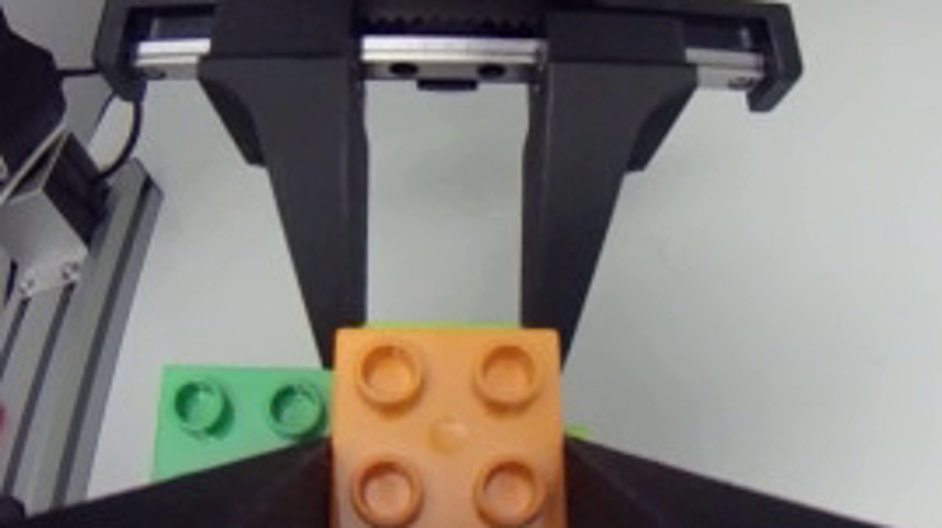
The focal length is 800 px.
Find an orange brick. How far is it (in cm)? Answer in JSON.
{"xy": [446, 393], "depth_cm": 11.2}
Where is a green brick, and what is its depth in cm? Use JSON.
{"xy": [236, 410], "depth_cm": 13.0}
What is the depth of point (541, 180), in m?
0.152
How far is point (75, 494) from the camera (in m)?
0.369
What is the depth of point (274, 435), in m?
0.128
